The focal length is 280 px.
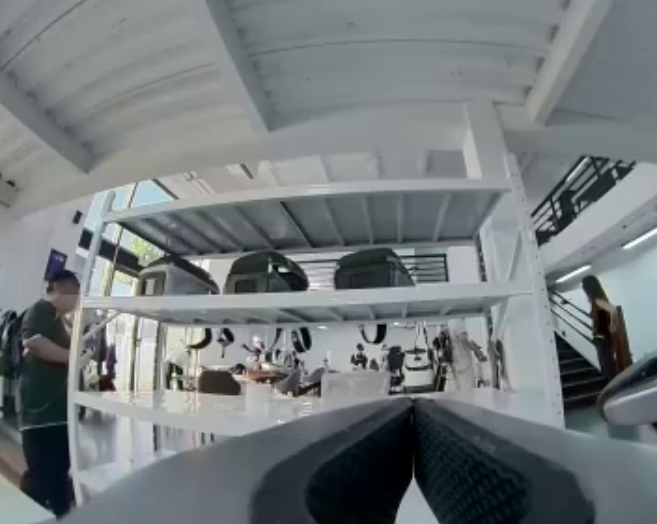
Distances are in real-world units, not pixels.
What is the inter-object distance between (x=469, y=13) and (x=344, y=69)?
2.671 feet

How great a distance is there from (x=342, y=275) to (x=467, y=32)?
1.530 meters

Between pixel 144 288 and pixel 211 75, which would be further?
pixel 211 75

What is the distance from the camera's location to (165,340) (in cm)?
174.7

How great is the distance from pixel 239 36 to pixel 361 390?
7.297 feet

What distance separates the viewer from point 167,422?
90.0 centimetres

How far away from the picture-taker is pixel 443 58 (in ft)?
4.645

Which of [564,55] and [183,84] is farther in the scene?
[183,84]

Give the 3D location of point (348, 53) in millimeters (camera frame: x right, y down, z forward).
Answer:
(57, -1251, 1491)

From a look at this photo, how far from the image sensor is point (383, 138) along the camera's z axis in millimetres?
1823

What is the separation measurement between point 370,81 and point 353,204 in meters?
1.049

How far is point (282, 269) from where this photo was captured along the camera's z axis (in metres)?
1.338

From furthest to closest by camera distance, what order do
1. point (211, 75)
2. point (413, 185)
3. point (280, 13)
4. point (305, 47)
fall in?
point (211, 75) → point (305, 47) → point (280, 13) → point (413, 185)

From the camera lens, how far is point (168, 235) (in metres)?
1.579

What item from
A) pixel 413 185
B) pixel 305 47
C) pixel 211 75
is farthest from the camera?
pixel 211 75

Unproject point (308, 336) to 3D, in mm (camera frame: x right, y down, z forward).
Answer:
(-114, 405, 1544)

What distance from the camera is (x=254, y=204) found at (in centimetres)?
115.4

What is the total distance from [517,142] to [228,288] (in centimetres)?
202.6

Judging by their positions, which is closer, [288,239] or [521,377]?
[521,377]

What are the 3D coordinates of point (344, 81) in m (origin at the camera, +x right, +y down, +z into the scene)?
(0.055, -1.181, 1.688)

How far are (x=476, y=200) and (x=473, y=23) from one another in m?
1.088

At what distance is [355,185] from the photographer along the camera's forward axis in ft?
3.445

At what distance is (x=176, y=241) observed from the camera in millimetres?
1655
